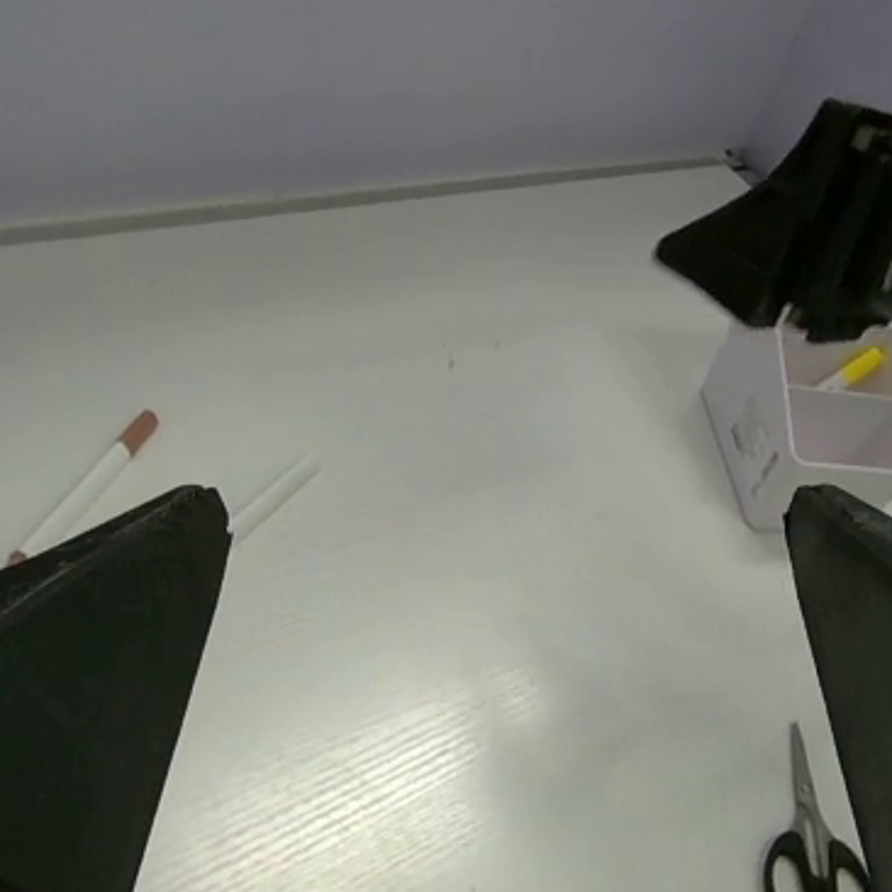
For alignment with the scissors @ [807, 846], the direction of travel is right.
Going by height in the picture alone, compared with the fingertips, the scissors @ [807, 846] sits lower.
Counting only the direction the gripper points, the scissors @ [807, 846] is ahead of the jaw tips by 4.5 centimeters.
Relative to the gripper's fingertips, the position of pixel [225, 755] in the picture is lower.
